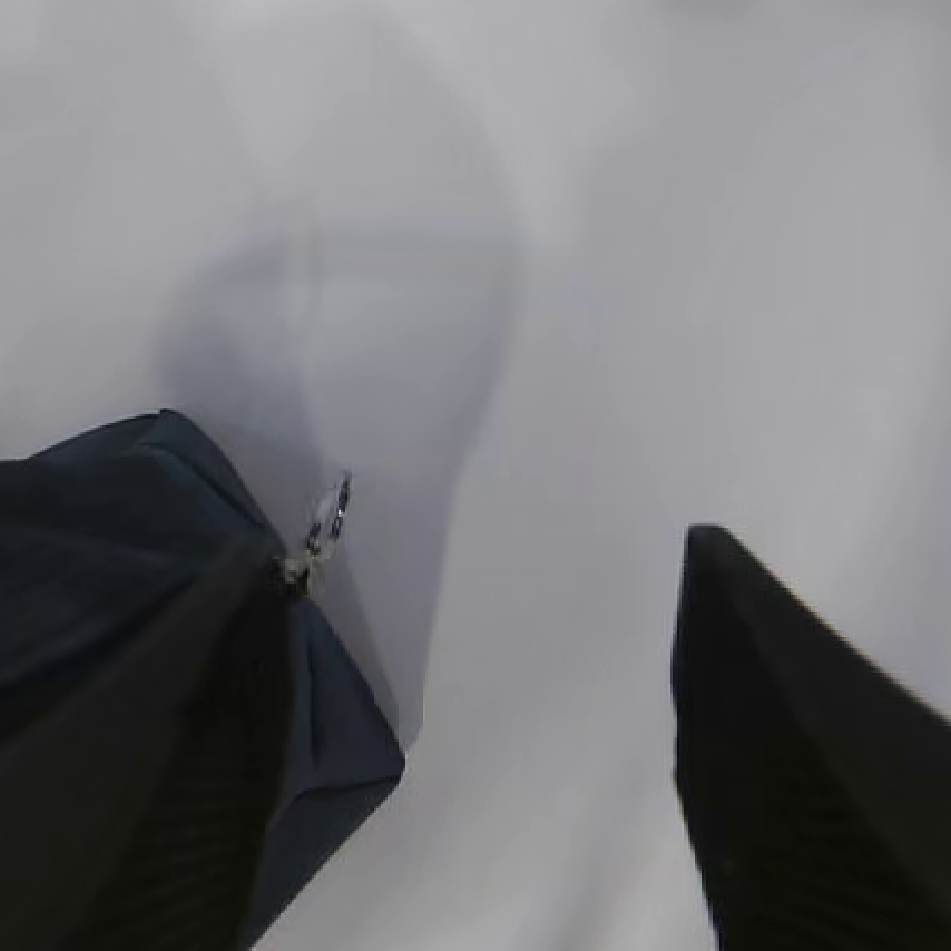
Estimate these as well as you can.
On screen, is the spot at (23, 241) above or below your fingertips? above
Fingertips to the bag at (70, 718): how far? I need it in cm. 4.9 cm
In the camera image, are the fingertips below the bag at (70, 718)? no
